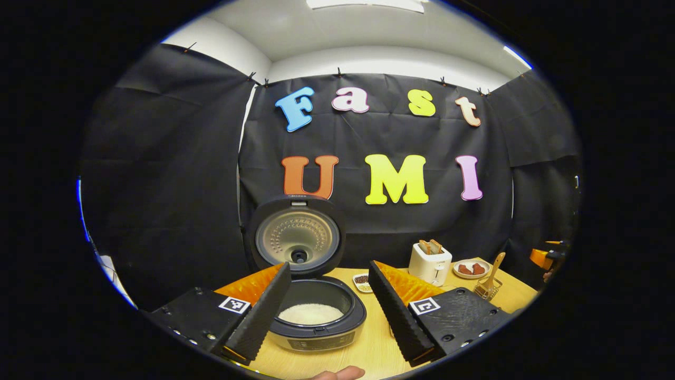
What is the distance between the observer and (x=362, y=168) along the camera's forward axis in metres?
0.811

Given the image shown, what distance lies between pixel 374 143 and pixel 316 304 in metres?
0.809

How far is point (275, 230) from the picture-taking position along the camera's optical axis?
1.092ft

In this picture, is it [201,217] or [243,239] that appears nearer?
[201,217]

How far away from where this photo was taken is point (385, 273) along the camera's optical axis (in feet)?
0.377

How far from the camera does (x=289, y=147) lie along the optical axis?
852mm

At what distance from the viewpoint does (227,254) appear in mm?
702

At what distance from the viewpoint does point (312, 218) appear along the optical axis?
0.345m

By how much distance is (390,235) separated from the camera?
2.511 feet

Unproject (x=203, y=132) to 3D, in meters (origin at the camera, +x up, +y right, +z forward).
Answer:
(0.329, -0.653, 0.582)

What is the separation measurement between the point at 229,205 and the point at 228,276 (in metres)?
0.451

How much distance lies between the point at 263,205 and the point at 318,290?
0.865ft

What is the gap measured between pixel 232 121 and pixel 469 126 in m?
1.379

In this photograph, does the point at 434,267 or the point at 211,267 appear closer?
the point at 434,267

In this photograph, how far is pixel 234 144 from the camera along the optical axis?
2.581ft

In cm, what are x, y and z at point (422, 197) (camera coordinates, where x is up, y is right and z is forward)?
(-2.9, 42.4, 75.7)

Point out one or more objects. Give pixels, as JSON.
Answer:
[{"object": "cooker", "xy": [316, 311]}]

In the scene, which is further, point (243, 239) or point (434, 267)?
point (243, 239)
